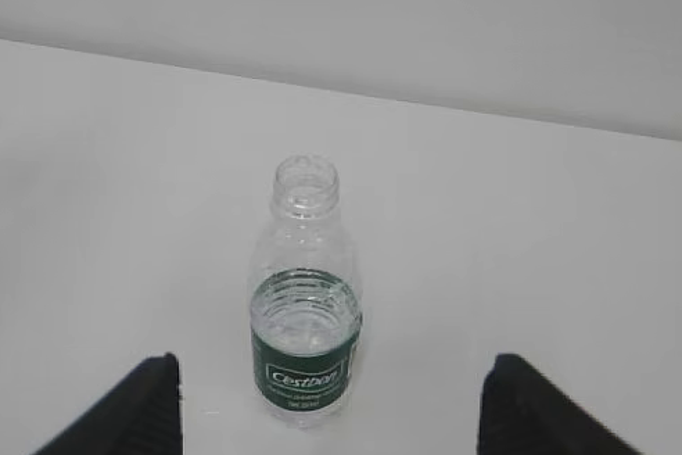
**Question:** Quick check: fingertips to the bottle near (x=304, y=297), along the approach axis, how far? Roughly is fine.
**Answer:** Estimated 19cm.

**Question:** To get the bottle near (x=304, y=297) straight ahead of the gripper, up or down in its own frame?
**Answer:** Go down.

